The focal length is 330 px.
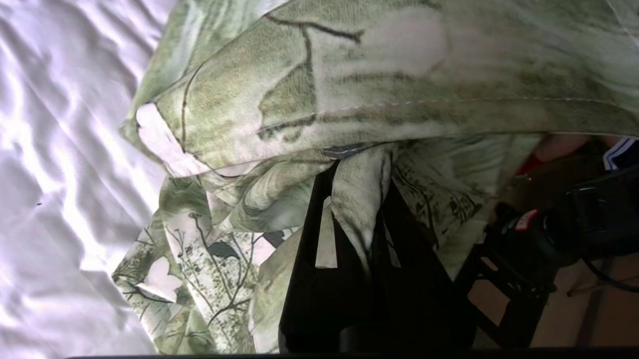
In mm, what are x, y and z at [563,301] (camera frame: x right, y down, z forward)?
(1077, 542, 1441)

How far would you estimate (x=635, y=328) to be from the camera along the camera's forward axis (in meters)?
1.486

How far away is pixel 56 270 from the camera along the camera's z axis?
10.91 inches

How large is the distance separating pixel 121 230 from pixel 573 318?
1.807 meters

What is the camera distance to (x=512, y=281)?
0.498m

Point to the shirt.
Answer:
(351, 72)

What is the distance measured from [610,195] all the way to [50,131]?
57.1 cm

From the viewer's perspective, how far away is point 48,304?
0.873ft

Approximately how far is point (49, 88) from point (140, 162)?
0.110 meters

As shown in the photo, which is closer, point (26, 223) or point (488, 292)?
point (26, 223)

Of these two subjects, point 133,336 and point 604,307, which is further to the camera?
point 604,307

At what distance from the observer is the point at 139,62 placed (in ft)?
1.208

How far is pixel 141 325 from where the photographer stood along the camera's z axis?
0.271m

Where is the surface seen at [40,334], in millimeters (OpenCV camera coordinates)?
(-220, 122, 257)

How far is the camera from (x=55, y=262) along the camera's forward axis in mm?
279

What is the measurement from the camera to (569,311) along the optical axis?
1438mm

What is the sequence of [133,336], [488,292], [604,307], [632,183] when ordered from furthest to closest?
[604,307]
[488,292]
[632,183]
[133,336]

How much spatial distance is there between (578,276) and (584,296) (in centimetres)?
9.0
